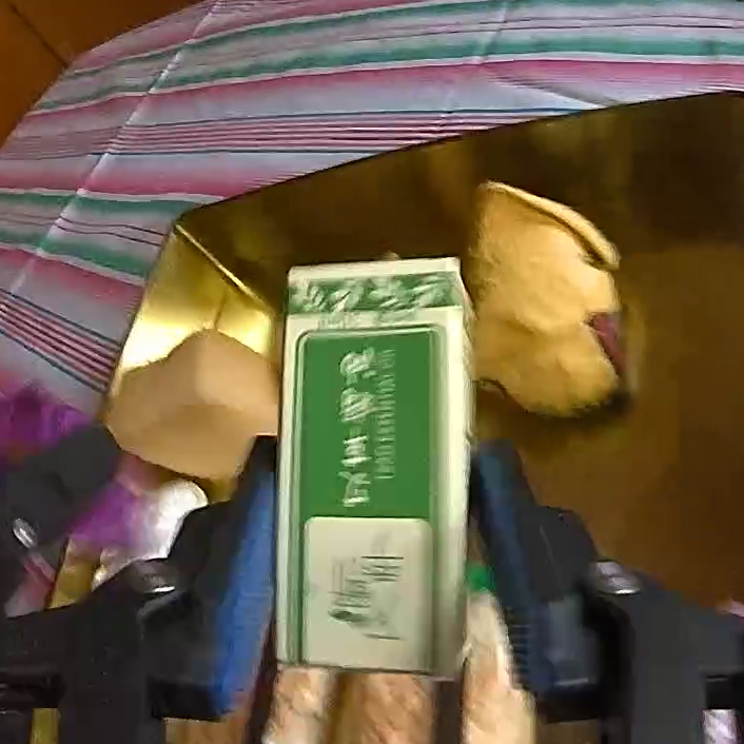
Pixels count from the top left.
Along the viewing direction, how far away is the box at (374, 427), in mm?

106 mm from the camera.

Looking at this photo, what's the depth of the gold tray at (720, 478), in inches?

I'd say 7 in.

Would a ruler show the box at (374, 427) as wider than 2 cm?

yes

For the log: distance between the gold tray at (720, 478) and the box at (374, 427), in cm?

That's roughly 15 cm.

